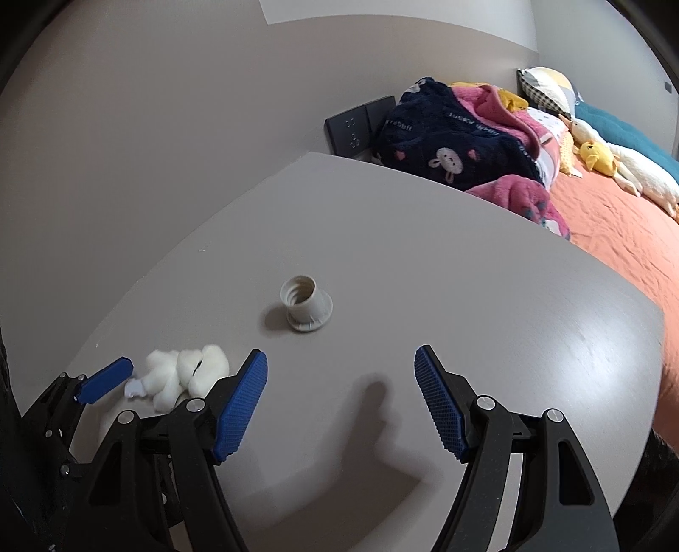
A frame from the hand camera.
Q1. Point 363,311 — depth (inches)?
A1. 6.7 in

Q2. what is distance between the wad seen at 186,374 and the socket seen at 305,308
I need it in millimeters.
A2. 92 mm

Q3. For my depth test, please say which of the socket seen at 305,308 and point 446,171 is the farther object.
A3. point 446,171

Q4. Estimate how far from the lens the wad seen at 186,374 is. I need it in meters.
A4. 0.142 m

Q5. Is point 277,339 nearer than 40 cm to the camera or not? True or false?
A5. true

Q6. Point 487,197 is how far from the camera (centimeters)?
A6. 27.2 cm

